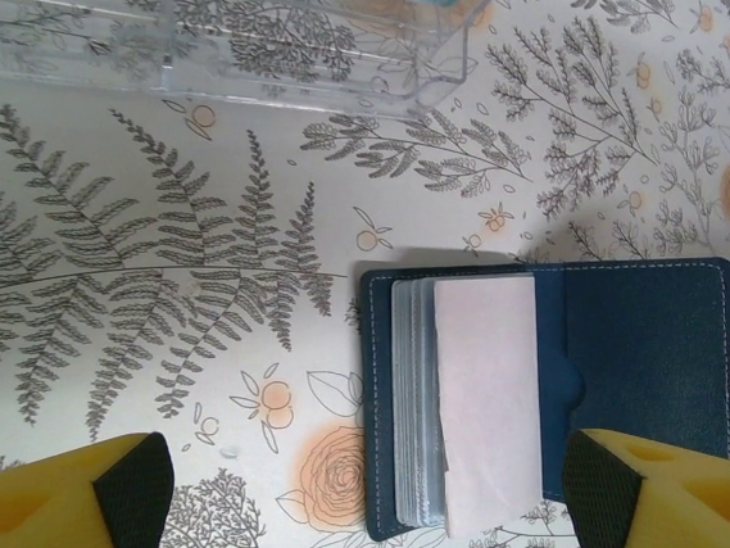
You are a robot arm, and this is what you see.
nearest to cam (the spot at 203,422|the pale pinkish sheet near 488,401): the spot at 203,422
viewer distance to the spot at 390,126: 7.8 inches
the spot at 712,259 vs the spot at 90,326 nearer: the spot at 90,326
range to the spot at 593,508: 3.3 inches
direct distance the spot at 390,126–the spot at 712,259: 5.1 inches
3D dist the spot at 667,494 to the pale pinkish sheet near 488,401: 5.0 inches
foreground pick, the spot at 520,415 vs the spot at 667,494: the spot at 667,494
